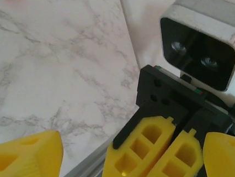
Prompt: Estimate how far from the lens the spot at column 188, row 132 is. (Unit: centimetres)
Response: Depth: 12.4 cm.

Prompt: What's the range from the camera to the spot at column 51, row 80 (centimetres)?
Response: The camera is 35.5 cm from the spot at column 51, row 80.

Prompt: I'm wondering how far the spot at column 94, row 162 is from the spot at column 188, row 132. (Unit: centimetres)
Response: About 31.6 cm, straight-line.

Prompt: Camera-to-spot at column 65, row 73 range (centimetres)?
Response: About 39.0 cm from the camera.

